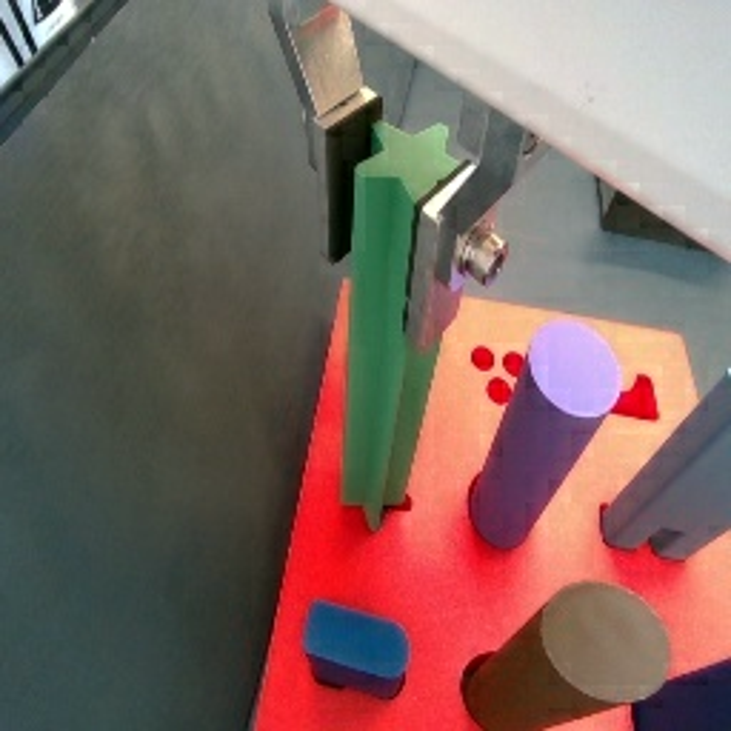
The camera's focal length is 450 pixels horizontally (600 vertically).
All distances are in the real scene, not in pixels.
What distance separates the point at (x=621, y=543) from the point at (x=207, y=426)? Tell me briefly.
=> roughly 22.2 cm
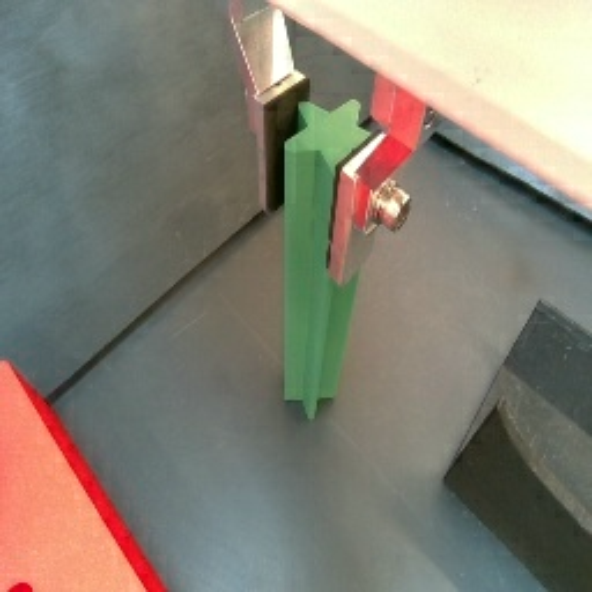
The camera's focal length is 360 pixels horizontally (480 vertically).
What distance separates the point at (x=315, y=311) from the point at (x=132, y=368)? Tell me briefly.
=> roughly 15.4 cm
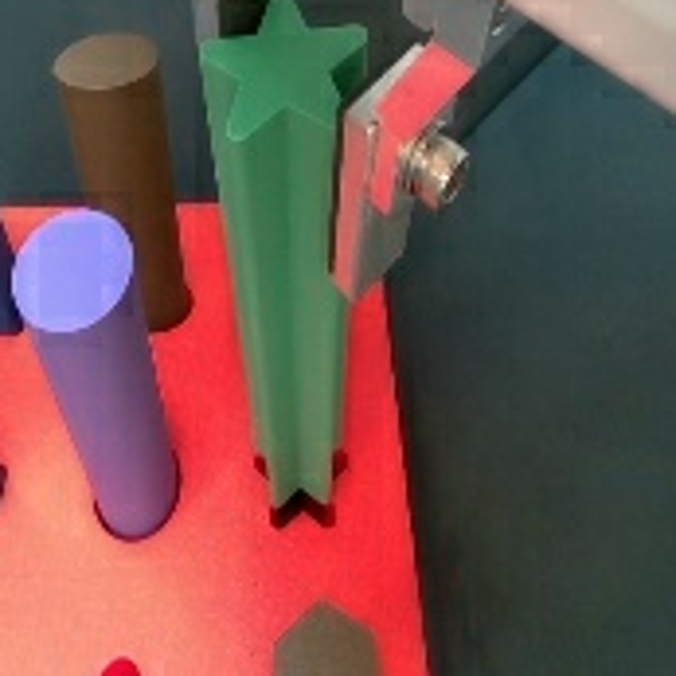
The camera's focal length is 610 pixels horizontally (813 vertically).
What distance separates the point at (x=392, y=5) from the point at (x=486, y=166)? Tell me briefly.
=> roughly 8.0 cm
